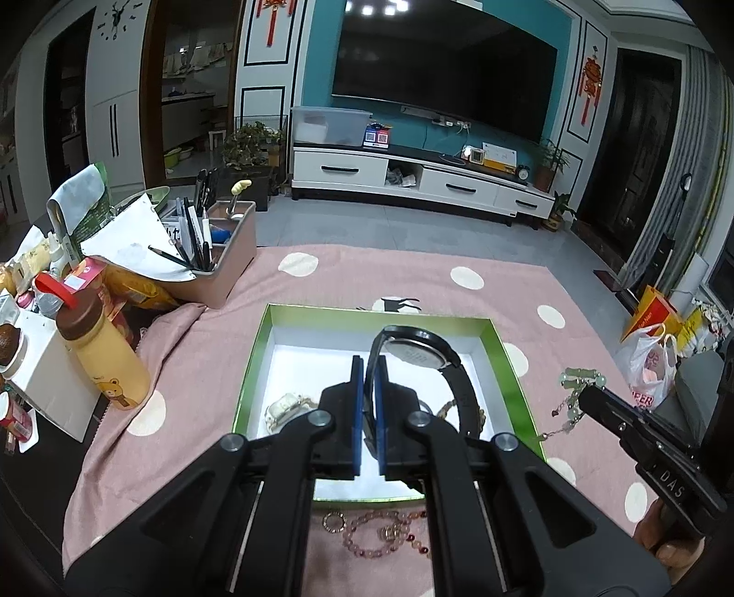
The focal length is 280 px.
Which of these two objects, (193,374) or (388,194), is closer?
(193,374)

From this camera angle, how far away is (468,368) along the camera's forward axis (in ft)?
1.173

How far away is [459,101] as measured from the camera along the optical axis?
159.7 cm

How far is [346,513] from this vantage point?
202 millimetres

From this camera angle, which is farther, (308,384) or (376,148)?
(376,148)

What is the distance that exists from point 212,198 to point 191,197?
5.791ft

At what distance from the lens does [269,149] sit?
1.628 m

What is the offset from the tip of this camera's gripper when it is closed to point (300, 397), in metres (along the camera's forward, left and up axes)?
(0.130, 0.065, -0.070)

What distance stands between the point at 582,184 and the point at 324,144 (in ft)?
8.035

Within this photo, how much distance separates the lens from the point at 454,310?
454 mm

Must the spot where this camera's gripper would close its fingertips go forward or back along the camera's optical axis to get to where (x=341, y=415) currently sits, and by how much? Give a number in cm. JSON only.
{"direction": "back", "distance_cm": 4.8}

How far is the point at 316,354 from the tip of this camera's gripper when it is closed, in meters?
0.228

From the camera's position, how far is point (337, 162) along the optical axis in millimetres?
1620

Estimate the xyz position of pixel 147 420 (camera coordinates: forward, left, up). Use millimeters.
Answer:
(223, 252, -148)

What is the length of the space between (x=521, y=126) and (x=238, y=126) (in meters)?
2.137

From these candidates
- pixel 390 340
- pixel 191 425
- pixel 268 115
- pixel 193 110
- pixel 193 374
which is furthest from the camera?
pixel 193 110

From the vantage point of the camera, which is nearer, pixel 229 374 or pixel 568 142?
pixel 229 374

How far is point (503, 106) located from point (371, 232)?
4.786 ft

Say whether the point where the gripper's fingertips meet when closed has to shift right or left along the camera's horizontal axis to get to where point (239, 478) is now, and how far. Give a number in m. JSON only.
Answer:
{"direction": "left", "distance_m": 0.033}

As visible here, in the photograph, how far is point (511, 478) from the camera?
0.168 feet

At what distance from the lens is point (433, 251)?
4.925ft

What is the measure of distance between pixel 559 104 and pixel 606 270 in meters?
1.486

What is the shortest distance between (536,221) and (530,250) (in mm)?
508

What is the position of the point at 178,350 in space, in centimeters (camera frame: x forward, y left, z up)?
(30.8, 25.1, -7.8)

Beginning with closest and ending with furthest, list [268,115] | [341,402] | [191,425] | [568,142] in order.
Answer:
[341,402]
[191,425]
[268,115]
[568,142]

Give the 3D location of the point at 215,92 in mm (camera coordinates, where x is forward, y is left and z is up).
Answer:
(2597, 1969, 2576)

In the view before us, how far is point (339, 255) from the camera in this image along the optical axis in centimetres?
51.9
